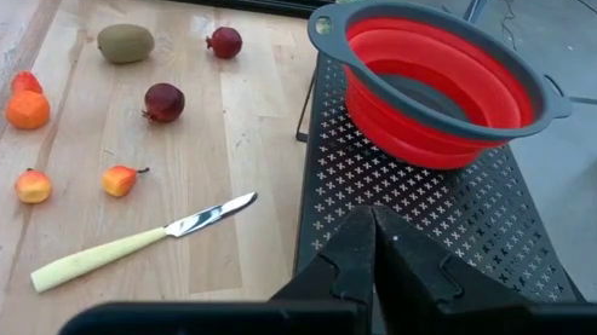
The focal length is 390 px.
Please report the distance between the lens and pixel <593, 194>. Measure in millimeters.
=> 2050
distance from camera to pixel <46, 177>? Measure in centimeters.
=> 40.1
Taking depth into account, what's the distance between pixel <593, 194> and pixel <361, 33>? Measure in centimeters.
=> 234.5
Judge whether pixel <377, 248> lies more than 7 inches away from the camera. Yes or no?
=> no
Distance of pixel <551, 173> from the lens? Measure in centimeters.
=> 210.7
